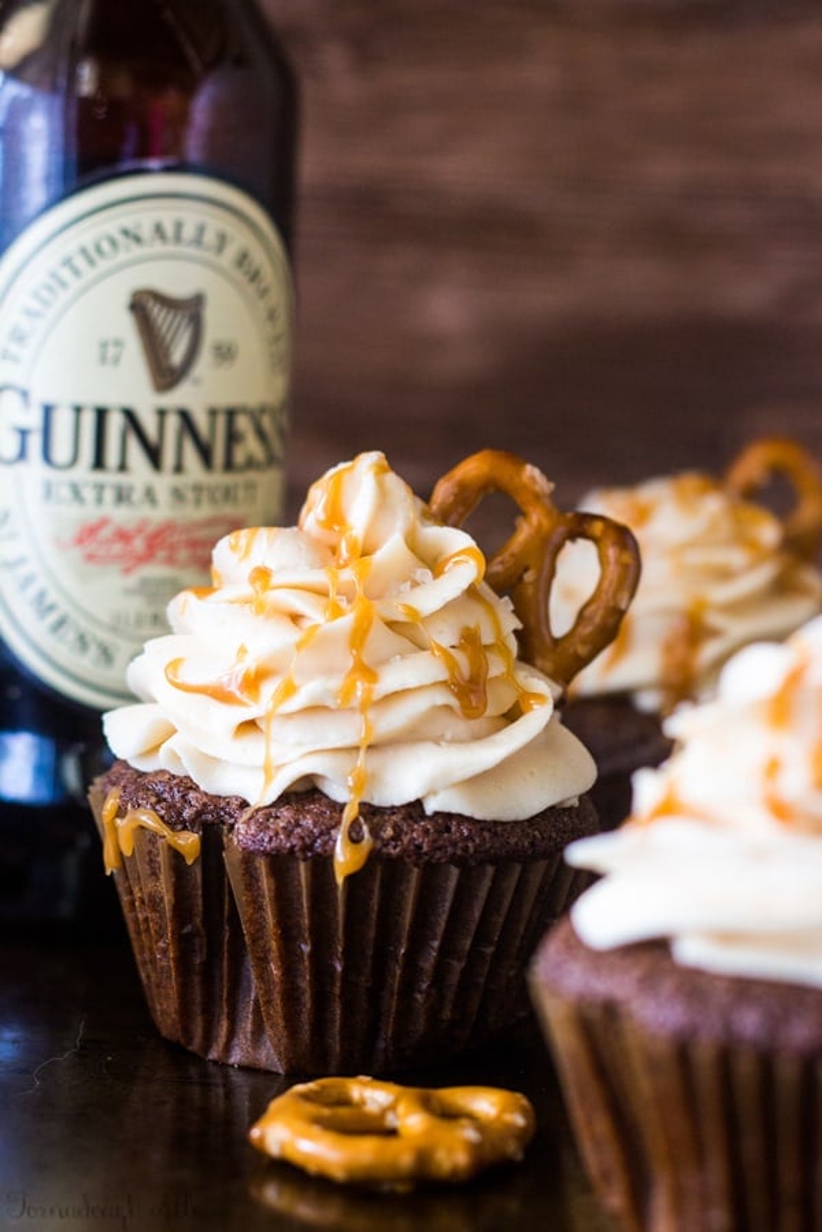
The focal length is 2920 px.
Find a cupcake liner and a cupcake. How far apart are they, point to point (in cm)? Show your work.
Cupcake liner: pixel (332, 952), depth ≈ 42.9 cm
Cupcake: pixel (343, 793), depth ≈ 42.3 cm
Gap across the image ≈ 2.4 cm
Depth gap = 42.9 − 42.3 = 0.6 cm
Distance = √(gap across the image² + depth gap²) = √(2.4² + 0.6²) = 2.5 cm
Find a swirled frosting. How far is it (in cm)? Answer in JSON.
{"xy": [351, 667], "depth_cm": 42.5}
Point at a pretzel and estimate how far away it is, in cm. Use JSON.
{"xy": [393, 1130], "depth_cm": 39.9}
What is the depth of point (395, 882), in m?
0.424
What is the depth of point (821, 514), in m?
0.574
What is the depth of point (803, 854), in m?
0.361
